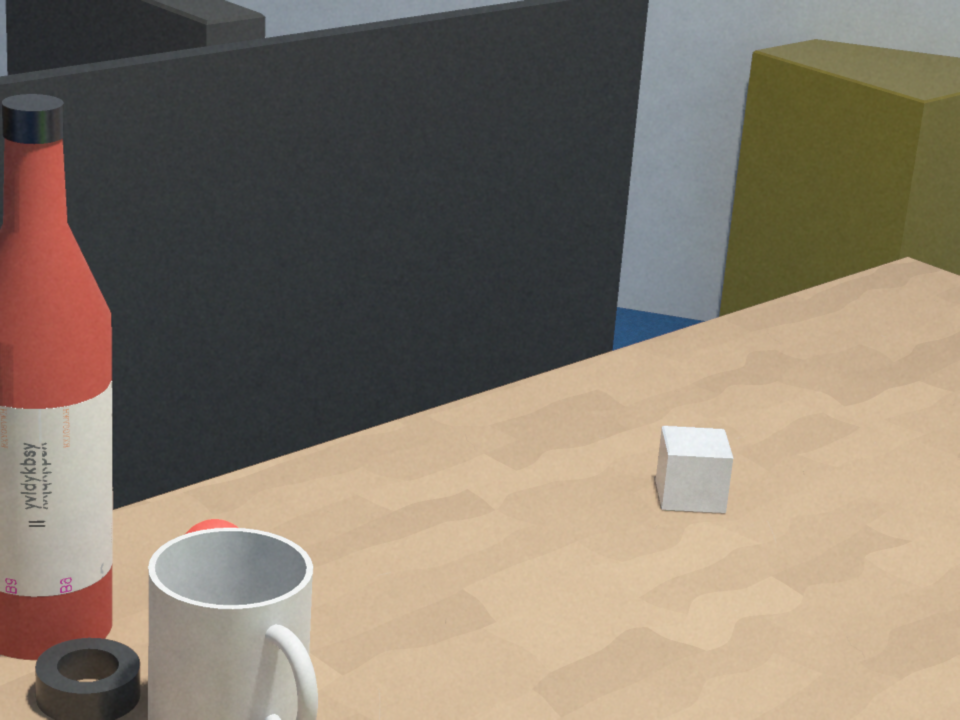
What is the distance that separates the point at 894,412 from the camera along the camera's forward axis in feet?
4.76

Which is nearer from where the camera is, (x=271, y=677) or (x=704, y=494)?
(x=271, y=677)

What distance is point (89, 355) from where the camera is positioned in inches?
39.89

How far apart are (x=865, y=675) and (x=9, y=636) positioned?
0.47 meters

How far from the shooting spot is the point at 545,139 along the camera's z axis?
1.91m

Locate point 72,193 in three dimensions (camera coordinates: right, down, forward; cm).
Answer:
(-32.1, -13.1, 155.3)

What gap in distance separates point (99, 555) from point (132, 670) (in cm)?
7.1

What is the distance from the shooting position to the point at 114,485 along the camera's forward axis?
1.68 metres

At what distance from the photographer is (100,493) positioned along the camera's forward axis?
105.2 centimetres

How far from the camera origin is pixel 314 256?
175.3 cm

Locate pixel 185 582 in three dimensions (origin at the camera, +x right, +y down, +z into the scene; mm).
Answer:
(-153, 116, 1024)

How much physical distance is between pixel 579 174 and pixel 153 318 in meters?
0.51

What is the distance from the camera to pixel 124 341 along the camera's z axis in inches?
64.50

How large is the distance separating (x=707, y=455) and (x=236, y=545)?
1.193 feet

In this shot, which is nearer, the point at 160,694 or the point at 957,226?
the point at 160,694

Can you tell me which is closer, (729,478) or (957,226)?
(729,478)

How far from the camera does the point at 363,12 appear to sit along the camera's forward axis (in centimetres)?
403.1
